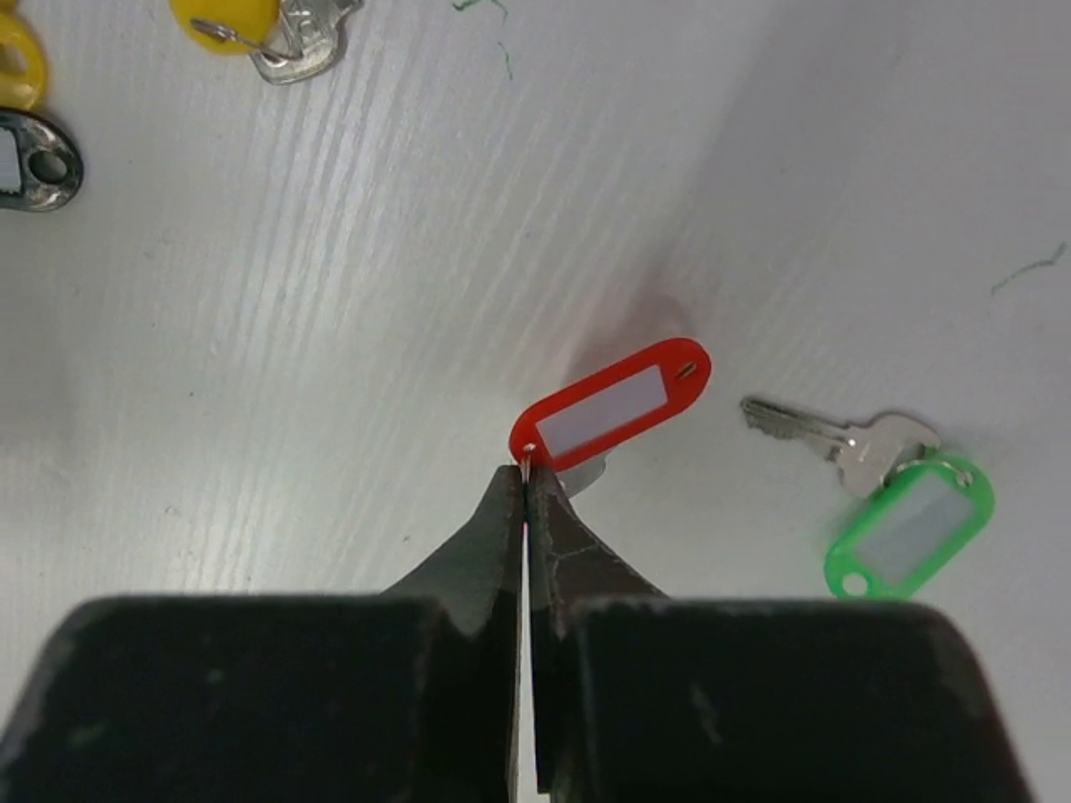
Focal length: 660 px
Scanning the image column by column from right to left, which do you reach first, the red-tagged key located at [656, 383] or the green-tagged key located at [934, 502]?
the green-tagged key
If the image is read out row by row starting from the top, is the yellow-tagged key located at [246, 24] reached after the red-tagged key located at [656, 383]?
no
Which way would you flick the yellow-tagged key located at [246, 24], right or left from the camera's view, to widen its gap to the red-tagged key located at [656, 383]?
left
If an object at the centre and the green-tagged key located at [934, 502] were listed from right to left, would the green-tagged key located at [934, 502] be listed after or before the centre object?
before
